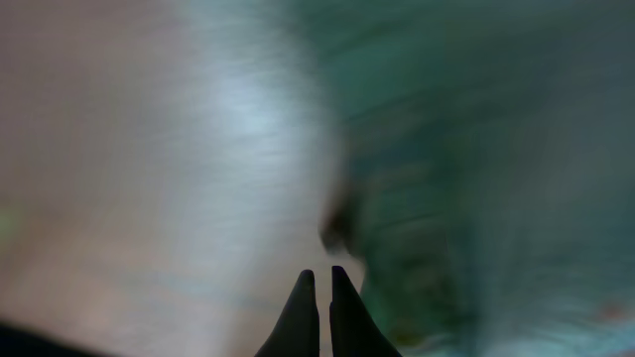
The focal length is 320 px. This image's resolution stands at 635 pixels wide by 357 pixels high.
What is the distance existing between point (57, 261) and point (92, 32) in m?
0.13

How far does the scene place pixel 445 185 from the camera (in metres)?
0.08

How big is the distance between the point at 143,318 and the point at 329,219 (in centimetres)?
15.1

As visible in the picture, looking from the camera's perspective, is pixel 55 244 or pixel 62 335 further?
pixel 62 335

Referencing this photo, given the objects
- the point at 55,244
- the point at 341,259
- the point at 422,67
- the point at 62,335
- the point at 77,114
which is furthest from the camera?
the point at 62,335

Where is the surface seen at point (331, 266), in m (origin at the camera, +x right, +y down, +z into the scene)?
(0.005, 0.027, 0.098)

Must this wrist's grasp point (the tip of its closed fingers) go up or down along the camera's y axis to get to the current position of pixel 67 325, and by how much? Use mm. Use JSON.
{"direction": "down", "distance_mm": 66}

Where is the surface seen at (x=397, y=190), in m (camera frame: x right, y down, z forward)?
(0.021, 0.003, 0.082)

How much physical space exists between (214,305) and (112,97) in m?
0.11

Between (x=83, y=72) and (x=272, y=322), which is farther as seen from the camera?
(x=272, y=322)

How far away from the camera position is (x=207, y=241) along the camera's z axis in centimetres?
11.1

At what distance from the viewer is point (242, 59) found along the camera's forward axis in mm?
63

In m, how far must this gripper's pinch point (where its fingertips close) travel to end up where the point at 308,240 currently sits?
0.02

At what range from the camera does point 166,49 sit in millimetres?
64

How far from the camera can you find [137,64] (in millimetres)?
68

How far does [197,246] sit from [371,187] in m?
0.07

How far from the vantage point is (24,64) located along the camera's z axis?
73mm

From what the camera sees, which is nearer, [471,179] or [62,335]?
[471,179]

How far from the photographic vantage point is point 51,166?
3.84 inches

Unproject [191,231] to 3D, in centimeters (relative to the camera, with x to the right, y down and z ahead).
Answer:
(-4.1, 1.8, 10.9)

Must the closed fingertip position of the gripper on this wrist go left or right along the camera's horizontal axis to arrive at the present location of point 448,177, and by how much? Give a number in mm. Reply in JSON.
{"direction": "right", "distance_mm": 32}

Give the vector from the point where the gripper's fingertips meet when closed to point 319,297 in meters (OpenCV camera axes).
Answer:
(0.002, 0.013, 0.033)

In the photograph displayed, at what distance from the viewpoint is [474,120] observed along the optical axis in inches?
2.58

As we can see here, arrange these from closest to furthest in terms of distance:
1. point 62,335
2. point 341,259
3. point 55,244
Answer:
1. point 341,259
2. point 55,244
3. point 62,335

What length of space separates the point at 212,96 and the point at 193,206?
4.2cm

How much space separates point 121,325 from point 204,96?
0.630 ft

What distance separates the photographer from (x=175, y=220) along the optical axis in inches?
4.17
